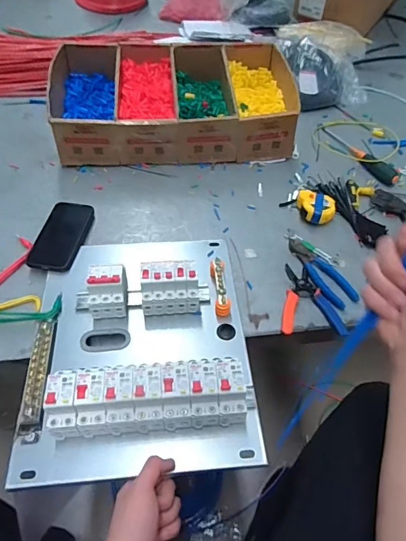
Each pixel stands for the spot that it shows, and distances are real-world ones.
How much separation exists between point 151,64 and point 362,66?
0.642 m

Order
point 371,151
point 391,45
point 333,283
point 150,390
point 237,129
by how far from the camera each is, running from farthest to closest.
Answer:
point 391,45 > point 371,151 > point 237,129 > point 333,283 > point 150,390

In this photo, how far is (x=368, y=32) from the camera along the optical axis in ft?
4.449

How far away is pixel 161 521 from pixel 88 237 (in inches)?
19.68

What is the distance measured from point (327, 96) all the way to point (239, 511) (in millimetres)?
1046

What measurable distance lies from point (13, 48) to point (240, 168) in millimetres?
747

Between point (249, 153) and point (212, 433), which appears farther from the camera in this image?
point (249, 153)

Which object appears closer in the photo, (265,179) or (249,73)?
(265,179)

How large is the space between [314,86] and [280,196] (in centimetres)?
41.0

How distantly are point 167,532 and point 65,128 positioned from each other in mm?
743

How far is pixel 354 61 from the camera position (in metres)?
1.216

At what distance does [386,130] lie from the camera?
1.058m

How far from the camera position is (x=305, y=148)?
3.264ft

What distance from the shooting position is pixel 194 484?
0.942 meters

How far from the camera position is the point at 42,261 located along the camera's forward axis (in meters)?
0.745

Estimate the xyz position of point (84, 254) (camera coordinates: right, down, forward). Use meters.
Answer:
(-0.219, -0.029, 0.762)

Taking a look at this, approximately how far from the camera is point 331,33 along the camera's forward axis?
1.239 meters

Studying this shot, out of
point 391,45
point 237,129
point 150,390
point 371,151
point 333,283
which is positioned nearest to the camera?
point 150,390

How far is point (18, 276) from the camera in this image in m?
0.747

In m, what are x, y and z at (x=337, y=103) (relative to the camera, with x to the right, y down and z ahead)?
(0.363, -0.453, 1.123)

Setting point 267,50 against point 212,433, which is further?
point 267,50

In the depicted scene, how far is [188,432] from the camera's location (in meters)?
0.553

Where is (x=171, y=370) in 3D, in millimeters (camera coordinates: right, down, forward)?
(-41, 131, 539)
